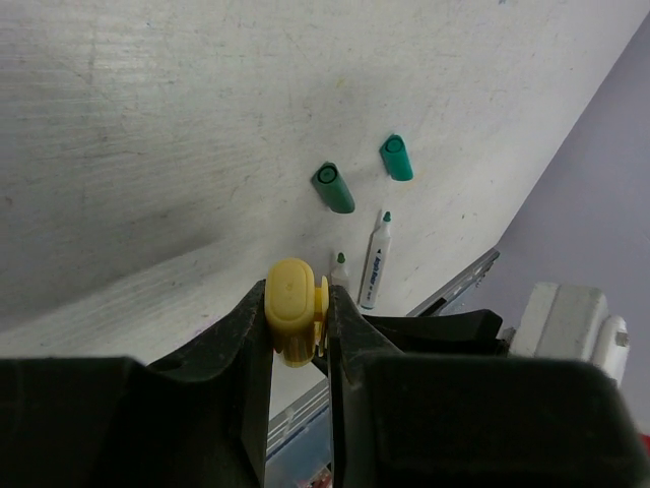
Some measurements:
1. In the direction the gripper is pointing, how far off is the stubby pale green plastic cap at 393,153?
86 millimetres
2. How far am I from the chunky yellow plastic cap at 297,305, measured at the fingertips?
26 millimetres
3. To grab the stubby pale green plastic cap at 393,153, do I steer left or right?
Right
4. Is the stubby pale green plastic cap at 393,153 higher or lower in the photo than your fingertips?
Higher
